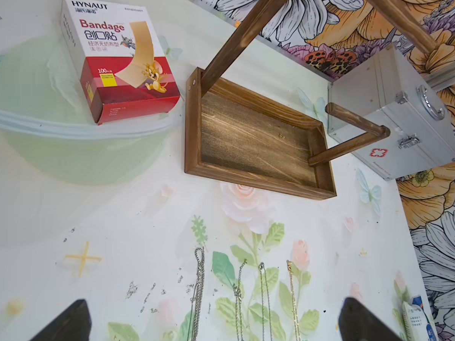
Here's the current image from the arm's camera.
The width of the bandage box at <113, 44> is 11.0 cm.
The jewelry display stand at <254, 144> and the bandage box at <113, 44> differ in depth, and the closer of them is the bandage box.
